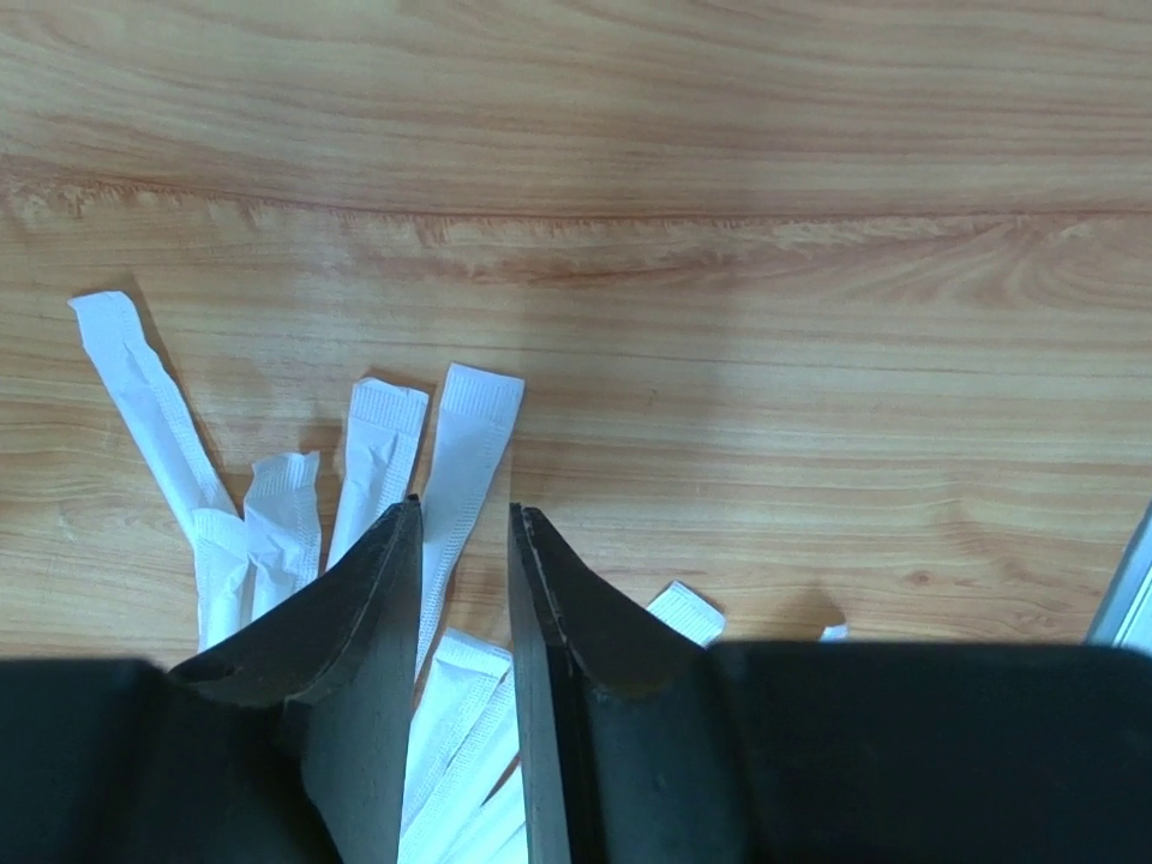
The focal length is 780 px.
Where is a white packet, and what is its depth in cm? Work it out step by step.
Position in the image: (387, 412)
Edges: (345, 471), (408, 484)
Size in pixels = √((408 - 345)² + (484 - 471)²) = 64 px
Actual size ≈ 1.3 cm
Depth = focal length · actual size / size in pixels = 780 · 1.3 / 64 = 15.8 cm
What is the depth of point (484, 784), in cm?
18.2
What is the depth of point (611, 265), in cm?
13.4
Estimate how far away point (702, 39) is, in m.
0.117
